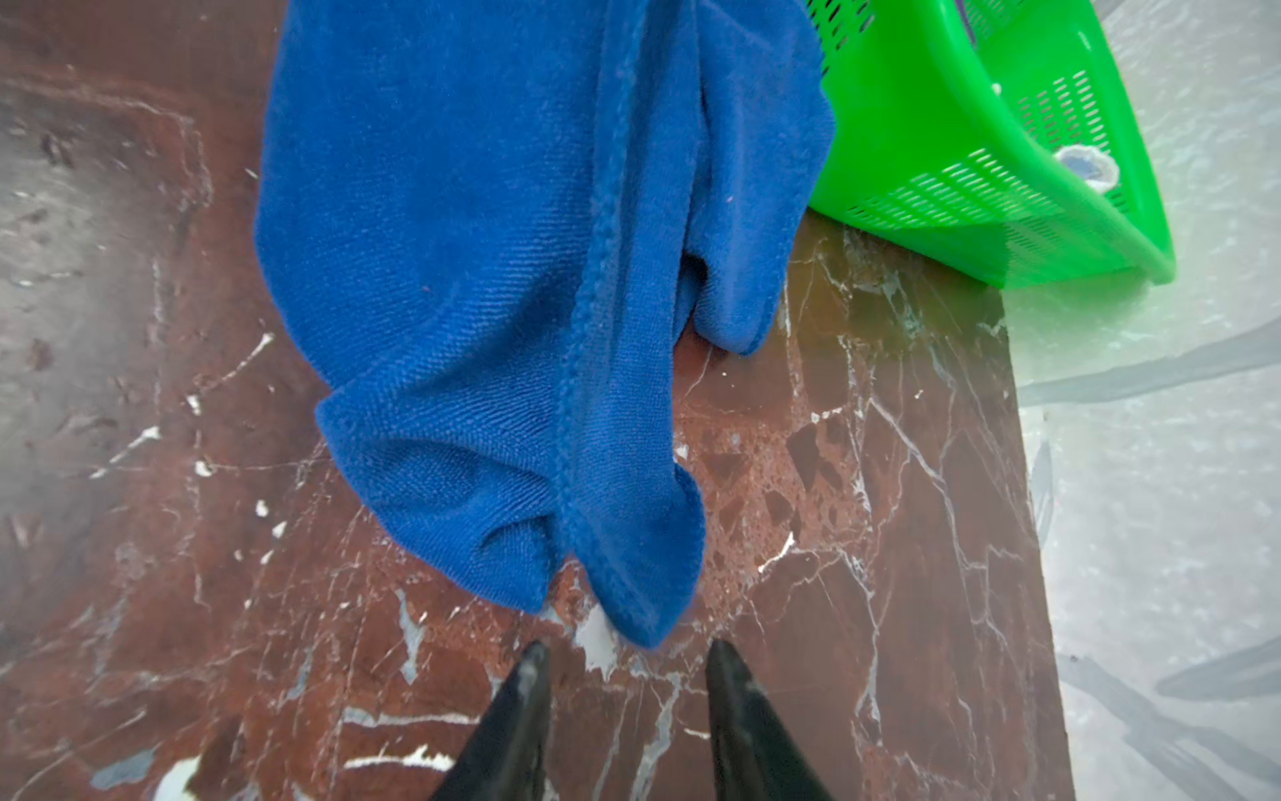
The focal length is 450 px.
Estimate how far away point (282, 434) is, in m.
0.114
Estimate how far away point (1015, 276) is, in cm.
35.2
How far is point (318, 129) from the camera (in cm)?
9.9
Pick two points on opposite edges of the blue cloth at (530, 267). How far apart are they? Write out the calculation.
Real size: about 15.9 cm
Opposite edges: (261, 189), (764, 335)
Size in the image = sqrt((764 - 261)^2 + (335 - 189)^2) = 524 px
